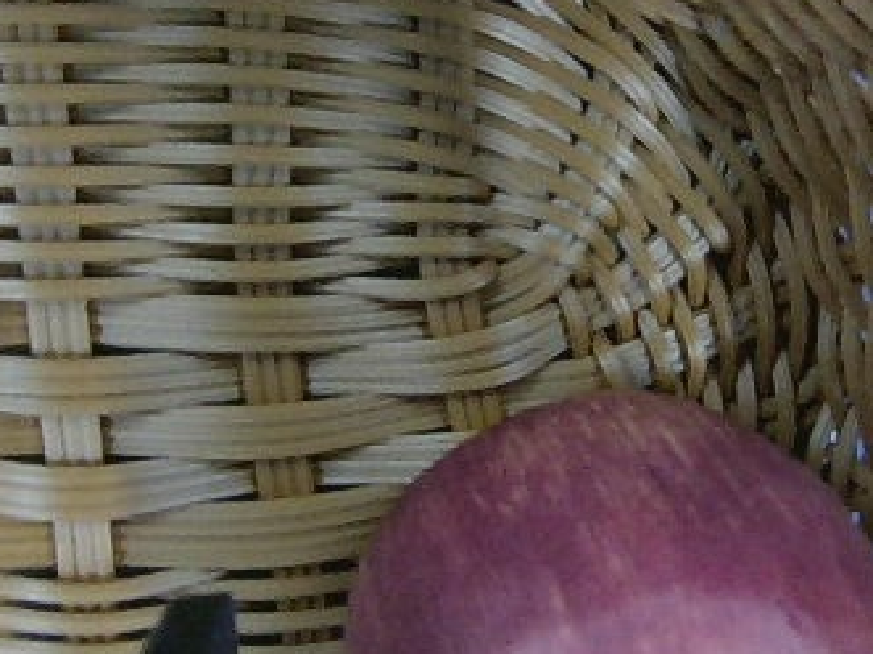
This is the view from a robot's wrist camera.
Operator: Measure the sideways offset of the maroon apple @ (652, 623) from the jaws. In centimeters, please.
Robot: Right by 0.4 centimeters.
